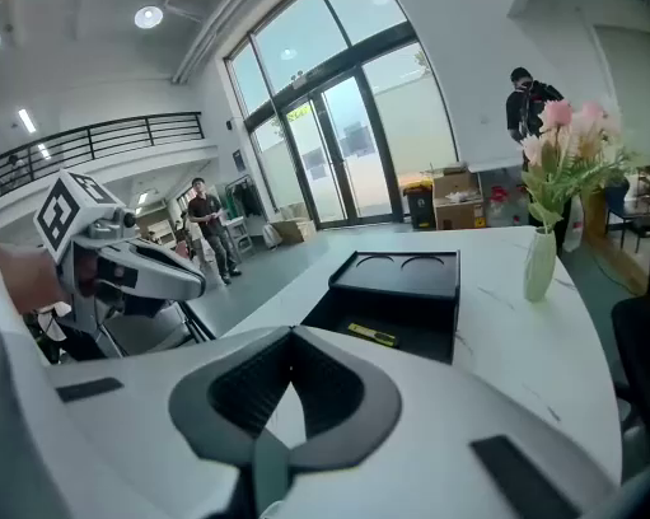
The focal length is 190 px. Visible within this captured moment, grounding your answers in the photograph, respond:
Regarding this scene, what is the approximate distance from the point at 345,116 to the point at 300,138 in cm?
93.6

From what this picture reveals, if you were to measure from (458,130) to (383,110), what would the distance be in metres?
1.084

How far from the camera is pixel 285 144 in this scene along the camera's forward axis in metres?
3.175

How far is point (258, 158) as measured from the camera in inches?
141.83

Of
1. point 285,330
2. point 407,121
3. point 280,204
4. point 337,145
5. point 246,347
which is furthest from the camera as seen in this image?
point 280,204

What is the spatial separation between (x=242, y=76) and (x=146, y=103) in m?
2.255

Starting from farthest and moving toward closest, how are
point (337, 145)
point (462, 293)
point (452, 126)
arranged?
point (337, 145) → point (452, 126) → point (462, 293)

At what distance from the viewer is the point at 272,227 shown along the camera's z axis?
12.124 ft

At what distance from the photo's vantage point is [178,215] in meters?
4.361

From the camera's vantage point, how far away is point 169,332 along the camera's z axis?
0.828 meters

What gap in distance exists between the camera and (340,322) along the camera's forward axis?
0.394 metres

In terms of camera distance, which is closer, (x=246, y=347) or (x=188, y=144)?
(x=246, y=347)

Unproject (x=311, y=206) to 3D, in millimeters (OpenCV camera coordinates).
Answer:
(-261, -1028, 3649)

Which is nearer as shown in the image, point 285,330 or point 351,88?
point 285,330

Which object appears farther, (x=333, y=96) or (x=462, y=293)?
(x=333, y=96)

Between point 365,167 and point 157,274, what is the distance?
320.8 centimetres

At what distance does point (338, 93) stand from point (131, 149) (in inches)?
160.29

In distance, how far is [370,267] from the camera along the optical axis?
1.412 feet

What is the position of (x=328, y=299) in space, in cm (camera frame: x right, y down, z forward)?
(0.9, 8.4, 40.4)

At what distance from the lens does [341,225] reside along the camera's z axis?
11.810ft

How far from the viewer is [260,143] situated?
347.7 centimetres

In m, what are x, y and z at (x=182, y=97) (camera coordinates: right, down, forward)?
(-3.366, -3.906, 2.876)

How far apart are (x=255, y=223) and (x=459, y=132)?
395.9 cm
